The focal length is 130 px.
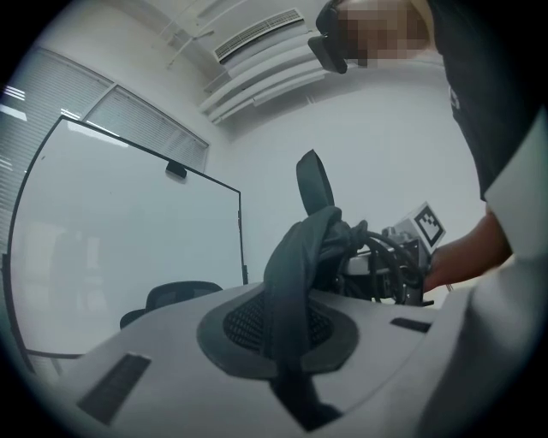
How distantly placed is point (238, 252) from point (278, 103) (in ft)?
5.768

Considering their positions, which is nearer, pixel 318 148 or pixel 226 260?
pixel 226 260

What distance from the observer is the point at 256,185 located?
3.780ft

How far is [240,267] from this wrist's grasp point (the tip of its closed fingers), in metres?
0.838

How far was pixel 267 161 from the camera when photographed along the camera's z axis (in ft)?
3.781

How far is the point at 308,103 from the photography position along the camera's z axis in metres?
1.091

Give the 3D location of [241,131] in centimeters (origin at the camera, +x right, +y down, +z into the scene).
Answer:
(-42.0, -113.7, 145.3)

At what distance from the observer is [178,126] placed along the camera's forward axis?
2.867ft

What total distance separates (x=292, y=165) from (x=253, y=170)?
0.401 m

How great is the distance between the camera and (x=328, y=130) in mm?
943

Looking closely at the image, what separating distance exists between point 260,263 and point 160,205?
2.516 feet

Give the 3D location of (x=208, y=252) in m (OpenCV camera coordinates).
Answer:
(-0.369, 0.190, 0.676)

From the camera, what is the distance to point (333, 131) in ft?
3.024

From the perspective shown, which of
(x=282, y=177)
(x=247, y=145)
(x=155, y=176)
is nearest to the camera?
(x=155, y=176)

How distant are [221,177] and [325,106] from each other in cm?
131.8

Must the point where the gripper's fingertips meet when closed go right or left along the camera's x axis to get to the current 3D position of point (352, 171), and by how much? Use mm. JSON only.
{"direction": "right", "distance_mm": 551}

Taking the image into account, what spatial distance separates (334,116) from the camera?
939mm

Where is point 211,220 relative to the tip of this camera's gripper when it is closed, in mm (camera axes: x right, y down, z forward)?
(-387, -48, 628)

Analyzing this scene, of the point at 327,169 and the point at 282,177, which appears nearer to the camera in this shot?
the point at 327,169

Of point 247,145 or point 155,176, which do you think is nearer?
point 155,176

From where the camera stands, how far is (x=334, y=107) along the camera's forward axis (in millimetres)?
956

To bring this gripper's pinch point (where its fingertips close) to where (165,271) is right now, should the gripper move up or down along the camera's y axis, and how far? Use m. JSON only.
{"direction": "down", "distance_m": 0.180}

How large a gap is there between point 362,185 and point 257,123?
4.474 feet

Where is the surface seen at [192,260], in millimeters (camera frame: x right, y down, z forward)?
(-416, 211, 582)

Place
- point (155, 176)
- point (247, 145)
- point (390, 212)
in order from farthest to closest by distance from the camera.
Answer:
1. point (247, 145)
2. point (390, 212)
3. point (155, 176)

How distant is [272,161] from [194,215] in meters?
0.819

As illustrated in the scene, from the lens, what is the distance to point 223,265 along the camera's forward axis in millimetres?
743
